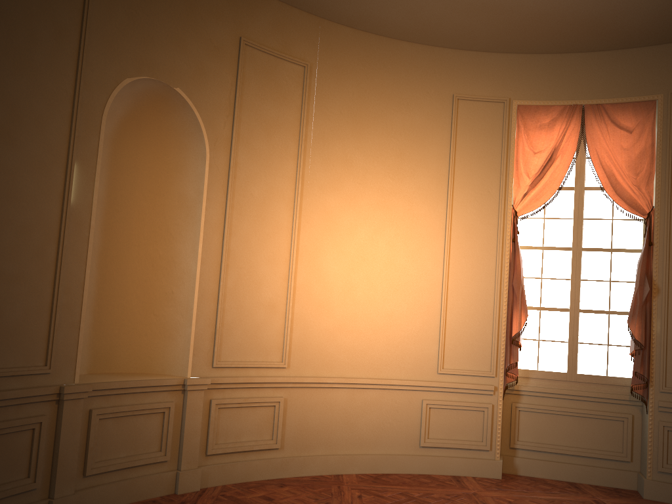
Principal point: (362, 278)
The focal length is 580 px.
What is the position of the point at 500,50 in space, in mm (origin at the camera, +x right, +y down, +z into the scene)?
(1398, -2325, 5916)

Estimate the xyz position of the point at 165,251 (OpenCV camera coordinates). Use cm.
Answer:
(-163, -22, 480)

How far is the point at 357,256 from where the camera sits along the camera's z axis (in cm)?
559

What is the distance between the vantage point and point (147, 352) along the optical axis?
15.5 feet

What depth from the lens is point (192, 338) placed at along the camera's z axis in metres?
4.66

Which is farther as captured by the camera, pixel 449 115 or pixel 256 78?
pixel 449 115

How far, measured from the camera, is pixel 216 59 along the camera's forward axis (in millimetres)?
4824

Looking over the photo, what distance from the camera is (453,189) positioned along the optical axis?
585cm

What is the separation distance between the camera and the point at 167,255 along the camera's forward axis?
479 centimetres

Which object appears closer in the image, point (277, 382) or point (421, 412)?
point (277, 382)

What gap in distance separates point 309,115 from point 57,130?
2.33 meters

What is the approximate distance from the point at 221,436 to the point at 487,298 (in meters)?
2.82

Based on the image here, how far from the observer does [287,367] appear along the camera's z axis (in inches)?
206

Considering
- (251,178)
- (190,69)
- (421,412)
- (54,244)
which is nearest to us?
(54,244)

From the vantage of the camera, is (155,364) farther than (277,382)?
No

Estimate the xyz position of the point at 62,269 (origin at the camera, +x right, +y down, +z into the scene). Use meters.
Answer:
(-1.92, -0.06, 3.72)

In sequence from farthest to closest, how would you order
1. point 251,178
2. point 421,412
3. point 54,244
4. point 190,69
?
point 421,412
point 251,178
point 190,69
point 54,244

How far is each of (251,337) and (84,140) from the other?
204 cm

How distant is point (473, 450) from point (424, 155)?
9.70 ft

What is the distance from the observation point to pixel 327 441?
5392 mm

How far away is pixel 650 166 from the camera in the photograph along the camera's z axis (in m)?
5.56

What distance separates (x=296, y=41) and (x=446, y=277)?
264 cm

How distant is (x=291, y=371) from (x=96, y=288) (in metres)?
1.78
